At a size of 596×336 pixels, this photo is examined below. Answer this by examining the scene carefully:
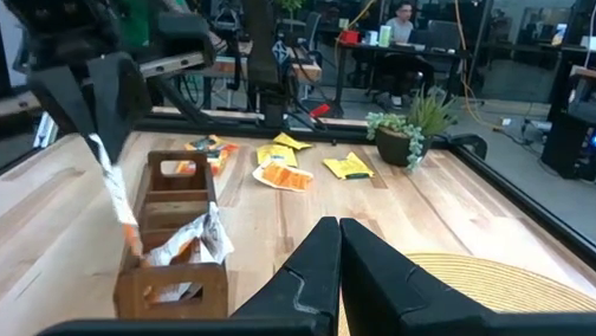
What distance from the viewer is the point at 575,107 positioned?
3263mm

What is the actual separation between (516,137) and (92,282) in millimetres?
4553

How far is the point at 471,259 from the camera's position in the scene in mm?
420

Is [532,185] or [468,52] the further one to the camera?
[468,52]

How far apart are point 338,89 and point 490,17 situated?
192.8 centimetres

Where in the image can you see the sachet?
(116, 193)

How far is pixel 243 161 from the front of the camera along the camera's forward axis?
2.094 feet

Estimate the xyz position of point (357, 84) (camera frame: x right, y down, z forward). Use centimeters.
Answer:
(70.0, -97.4, 451.3)

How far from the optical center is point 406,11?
4.101m

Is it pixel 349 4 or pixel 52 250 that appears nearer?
pixel 52 250

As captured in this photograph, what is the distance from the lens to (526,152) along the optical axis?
3.712 m

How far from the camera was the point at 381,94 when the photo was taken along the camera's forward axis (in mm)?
4557

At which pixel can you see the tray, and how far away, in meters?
[173,278], 0.256 meters

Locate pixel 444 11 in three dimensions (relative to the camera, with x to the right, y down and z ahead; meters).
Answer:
(1.617, -1.732, 4.226)

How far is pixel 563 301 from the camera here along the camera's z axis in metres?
0.364

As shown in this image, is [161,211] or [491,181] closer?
[161,211]

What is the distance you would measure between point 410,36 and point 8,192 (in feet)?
14.252

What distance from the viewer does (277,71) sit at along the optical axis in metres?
0.685

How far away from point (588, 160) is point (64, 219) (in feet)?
12.099
